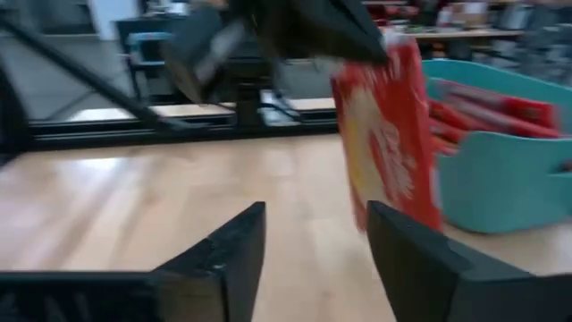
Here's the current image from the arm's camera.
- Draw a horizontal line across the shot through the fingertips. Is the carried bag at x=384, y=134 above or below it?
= above
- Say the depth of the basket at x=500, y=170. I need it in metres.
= 0.247
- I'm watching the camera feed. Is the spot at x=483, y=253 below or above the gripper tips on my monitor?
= below
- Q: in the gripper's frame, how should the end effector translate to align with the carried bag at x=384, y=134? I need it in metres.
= right 0.055; up 0.005
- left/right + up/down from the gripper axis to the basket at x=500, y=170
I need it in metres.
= right 0.173; down 0.038
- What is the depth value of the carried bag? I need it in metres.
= 0.196
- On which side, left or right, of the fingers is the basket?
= right
